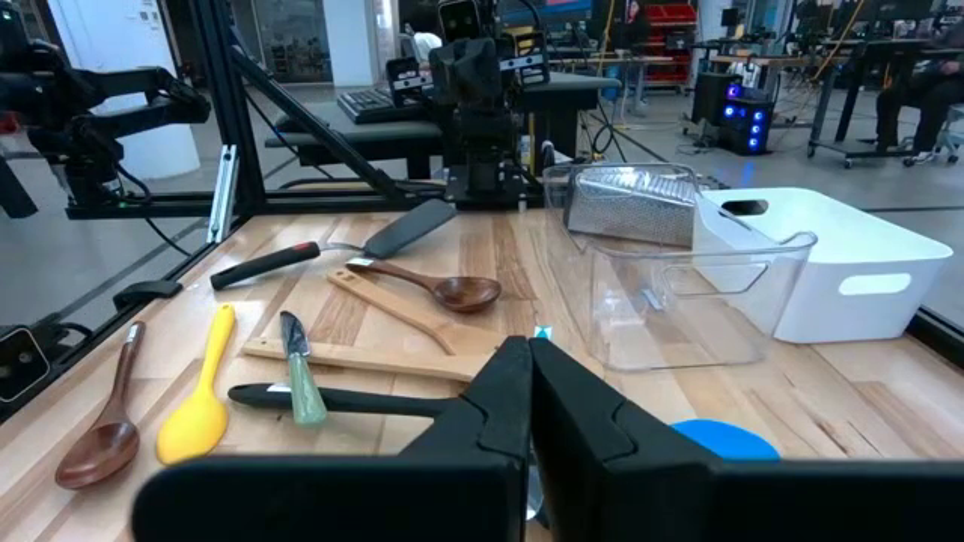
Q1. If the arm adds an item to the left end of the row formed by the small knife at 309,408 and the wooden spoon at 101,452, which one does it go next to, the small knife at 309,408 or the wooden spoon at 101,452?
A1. the wooden spoon

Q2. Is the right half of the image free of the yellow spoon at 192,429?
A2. yes

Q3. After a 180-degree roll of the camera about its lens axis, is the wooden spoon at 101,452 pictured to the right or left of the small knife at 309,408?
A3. right

